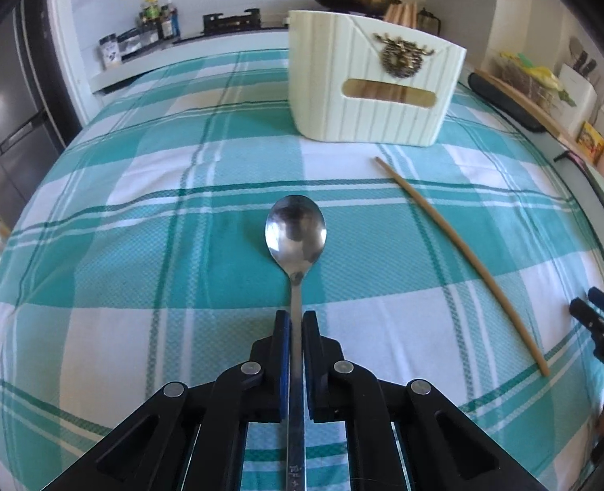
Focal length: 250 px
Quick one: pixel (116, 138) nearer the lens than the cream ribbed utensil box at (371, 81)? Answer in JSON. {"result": false}
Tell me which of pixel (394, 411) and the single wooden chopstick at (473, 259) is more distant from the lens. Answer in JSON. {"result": "single wooden chopstick at (473, 259)"}
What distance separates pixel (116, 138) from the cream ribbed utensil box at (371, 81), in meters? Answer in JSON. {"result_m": 0.312}
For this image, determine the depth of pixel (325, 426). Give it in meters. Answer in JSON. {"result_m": 0.096}
